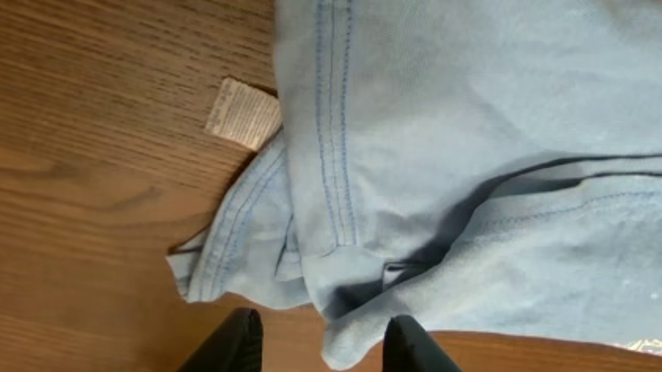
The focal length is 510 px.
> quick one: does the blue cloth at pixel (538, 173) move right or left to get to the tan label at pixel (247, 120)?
left
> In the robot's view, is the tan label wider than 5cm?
Nope
